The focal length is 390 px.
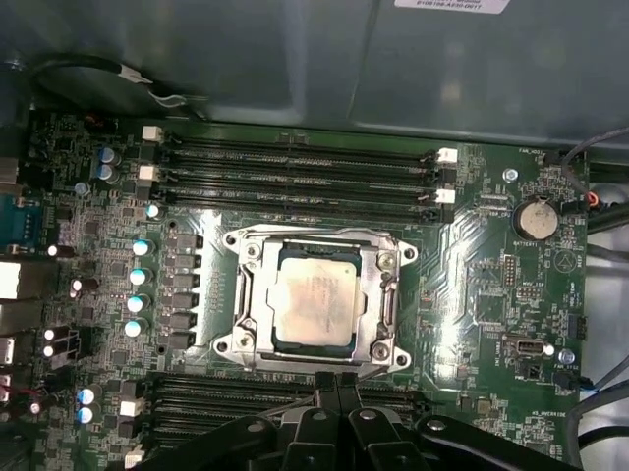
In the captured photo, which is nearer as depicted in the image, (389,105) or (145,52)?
(145,52)

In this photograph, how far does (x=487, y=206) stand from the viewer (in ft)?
0.682

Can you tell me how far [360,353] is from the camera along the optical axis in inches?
7.75

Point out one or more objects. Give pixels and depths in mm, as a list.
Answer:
- pale silver-grey square cpu (316, 307): 197 mm
- silver-grey sheet-metal cpu cover (383, 295): 199 mm
- green motherboard (472, 266): 206 mm

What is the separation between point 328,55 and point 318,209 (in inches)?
3.28

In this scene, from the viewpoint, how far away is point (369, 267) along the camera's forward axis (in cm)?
19.9

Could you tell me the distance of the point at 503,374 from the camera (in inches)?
8.03

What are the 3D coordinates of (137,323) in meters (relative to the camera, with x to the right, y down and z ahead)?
(-0.088, 0.042, 0.195)

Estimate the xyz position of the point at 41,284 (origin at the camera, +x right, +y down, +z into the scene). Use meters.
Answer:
(-0.135, 0.022, 0.192)

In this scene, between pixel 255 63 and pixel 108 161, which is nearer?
pixel 255 63

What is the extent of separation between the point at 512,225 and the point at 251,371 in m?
0.159

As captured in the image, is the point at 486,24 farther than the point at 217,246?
No

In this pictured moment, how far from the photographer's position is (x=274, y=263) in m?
0.198

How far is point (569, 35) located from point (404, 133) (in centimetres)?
9.6

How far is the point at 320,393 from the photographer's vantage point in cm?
14.1

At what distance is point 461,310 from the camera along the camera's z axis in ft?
0.673

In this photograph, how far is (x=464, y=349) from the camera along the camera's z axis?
0.204 meters

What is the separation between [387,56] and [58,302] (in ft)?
0.652
